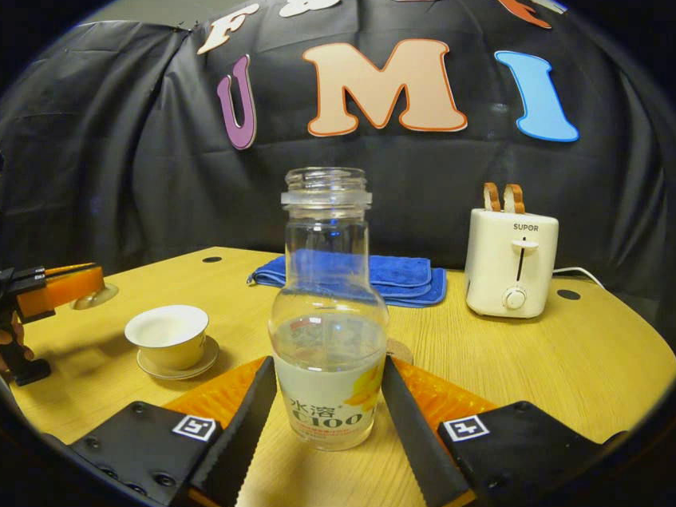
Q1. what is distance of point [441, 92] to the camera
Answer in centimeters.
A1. 40.7 centimeters

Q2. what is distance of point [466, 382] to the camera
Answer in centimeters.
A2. 18.5 centimeters

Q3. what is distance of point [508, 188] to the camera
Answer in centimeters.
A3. 34.9 centimeters

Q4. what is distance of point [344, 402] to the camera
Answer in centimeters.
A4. 10.3 centimeters

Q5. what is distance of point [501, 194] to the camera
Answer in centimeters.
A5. 43.3 centimeters

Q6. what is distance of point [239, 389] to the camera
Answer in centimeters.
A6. 9.9 centimeters

